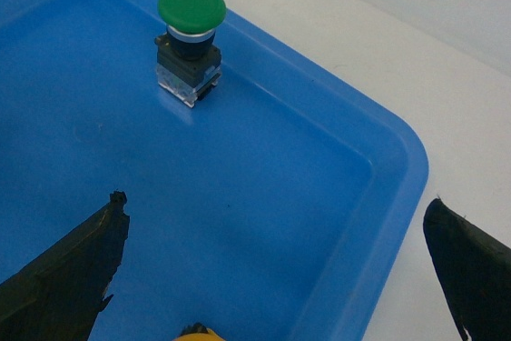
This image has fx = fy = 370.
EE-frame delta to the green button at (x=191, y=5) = 4 centimetres to the left / 3 centimetres up / 13 centimetres forward
